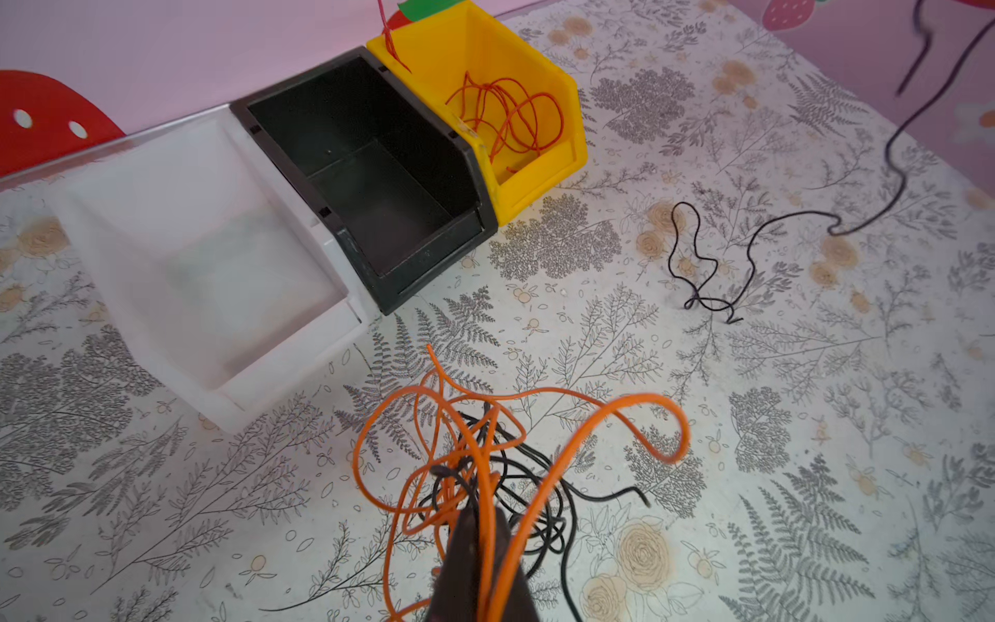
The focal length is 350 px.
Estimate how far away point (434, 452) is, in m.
0.247
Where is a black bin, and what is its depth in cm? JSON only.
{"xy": [378, 165], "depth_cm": 34.9}
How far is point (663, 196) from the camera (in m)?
0.369
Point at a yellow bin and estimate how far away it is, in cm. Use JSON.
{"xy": [457, 42], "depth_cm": 34.8}
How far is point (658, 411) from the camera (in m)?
0.282
